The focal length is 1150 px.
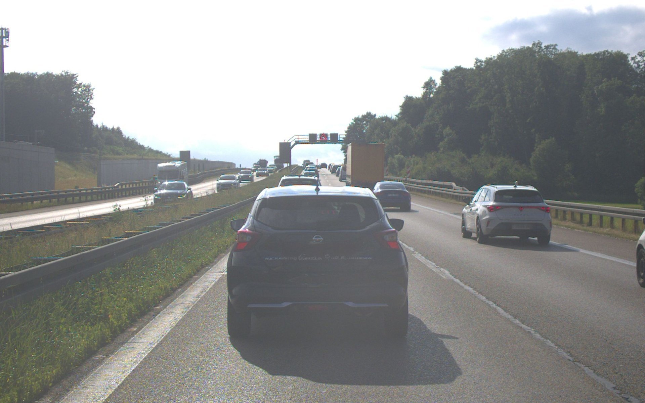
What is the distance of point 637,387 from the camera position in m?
8.65

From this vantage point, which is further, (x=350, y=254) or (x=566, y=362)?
(x=350, y=254)

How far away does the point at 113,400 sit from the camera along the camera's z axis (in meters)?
8.00

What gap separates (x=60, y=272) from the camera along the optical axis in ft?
36.1

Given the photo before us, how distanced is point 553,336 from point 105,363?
176 inches

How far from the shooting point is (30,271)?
1103cm

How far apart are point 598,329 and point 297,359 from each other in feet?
12.3

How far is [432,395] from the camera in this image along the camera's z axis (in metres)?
8.24

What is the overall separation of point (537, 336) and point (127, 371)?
428cm

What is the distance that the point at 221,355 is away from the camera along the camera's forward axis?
10.1 m

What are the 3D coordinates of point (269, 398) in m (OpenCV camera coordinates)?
(-0.35, 1.39, 8.03)

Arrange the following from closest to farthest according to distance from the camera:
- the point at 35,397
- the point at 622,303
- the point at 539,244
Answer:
the point at 35,397, the point at 622,303, the point at 539,244

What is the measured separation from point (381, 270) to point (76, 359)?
2936 mm

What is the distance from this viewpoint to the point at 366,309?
10421 millimetres

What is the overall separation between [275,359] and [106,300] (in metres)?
2.71

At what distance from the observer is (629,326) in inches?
485

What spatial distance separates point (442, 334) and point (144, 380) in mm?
3647

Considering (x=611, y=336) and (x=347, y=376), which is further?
(x=611, y=336)

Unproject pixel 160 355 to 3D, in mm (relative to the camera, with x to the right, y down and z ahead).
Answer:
(-1401, 1375, 10071)

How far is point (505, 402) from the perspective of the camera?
26.1 ft

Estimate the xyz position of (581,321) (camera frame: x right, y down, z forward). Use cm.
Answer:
(285, 135, 1261)

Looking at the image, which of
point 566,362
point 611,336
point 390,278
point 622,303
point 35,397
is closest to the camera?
point 35,397

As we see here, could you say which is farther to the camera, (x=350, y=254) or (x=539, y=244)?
(x=539, y=244)
